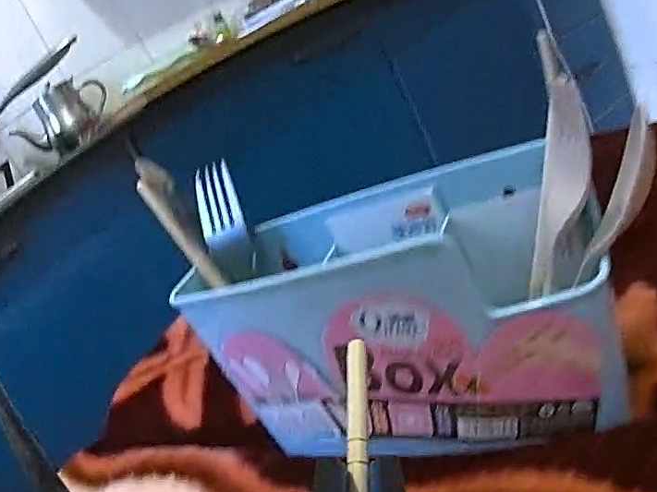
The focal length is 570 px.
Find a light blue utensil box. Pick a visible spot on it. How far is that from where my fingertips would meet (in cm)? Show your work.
Where the fingertips would meet: pixel (355, 486), depth ~ 12.9 cm
Light blue utensil box: pixel (475, 366), depth ~ 21.6 cm
Ahead = object depth - fingertip depth = 21.6 - 12.9 = 8.7 cm
Right of the fingertips ~ 4.7 cm
Down from the fingertips ~ -2.3 cm
Distance = sqrt(ahead**2 + right**2 + down**2) = sqrt(8.7**2 + 4.7**2 + (-2.3)**2) = 10.2 cm
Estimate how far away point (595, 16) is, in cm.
119.9
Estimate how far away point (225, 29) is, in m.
1.128
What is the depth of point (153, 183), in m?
0.275
